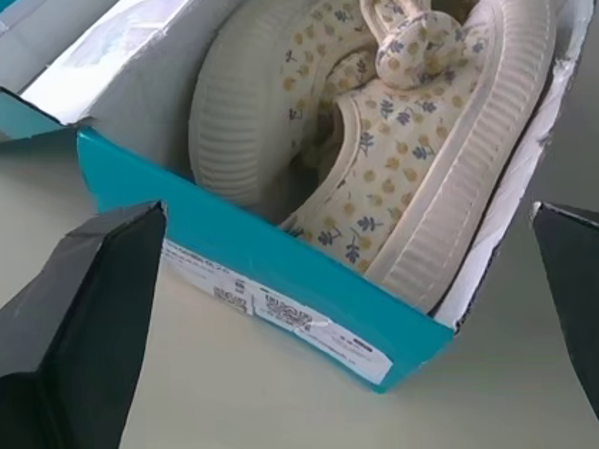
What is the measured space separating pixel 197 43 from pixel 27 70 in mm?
111

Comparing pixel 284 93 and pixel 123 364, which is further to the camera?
pixel 284 93

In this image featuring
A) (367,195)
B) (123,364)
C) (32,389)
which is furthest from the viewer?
(367,195)

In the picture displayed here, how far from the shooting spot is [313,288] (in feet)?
0.571

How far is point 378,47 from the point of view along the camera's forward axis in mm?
233

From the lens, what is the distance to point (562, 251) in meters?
0.093

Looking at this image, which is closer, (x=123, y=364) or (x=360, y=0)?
(x=123, y=364)

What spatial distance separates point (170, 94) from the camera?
0.203 meters

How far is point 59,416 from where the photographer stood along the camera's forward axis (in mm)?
63

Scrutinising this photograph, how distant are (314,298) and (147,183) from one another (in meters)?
0.063

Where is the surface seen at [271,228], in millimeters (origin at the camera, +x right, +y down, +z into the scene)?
(-8, 1, 160)

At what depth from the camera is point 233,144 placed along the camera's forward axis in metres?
0.209

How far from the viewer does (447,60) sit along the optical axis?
217mm

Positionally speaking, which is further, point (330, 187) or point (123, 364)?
point (330, 187)

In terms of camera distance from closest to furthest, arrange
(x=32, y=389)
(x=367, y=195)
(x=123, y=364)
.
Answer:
(x=32, y=389), (x=123, y=364), (x=367, y=195)

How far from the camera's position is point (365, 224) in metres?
0.193

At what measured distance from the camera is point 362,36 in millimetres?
231

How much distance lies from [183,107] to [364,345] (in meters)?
0.110

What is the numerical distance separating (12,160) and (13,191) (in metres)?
0.017

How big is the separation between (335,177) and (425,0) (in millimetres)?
97

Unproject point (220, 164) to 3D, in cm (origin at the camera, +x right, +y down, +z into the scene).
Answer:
(-3.0, -2.3, 21.1)

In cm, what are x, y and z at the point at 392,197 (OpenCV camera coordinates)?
(3.2, -1.0, 19.5)

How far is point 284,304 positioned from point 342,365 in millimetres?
52
